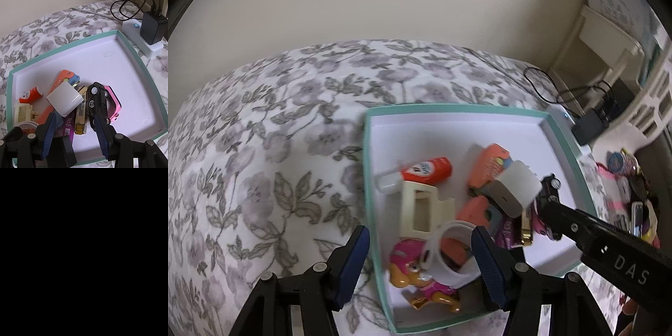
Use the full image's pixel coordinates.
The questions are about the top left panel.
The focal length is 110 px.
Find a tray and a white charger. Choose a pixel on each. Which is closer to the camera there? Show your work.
Tray: pixel (139, 66), depth ≈ 18.1 cm
White charger: pixel (65, 101), depth ≈ 15.7 cm
Comparison: 15.7 < 18.1
Closer to the camera: white charger
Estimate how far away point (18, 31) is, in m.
0.39
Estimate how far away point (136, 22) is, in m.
0.21
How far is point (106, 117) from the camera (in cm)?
14.7
